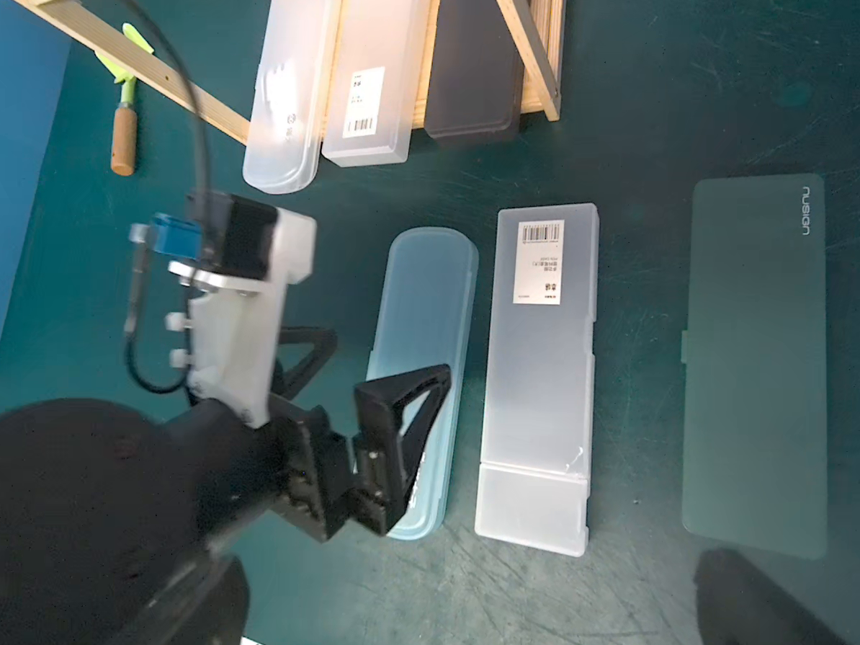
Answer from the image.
Set the gripper width for the frosted barcode case @ (x=539, y=383): how wide is it? Spell it out. Seventy-one millimetres.
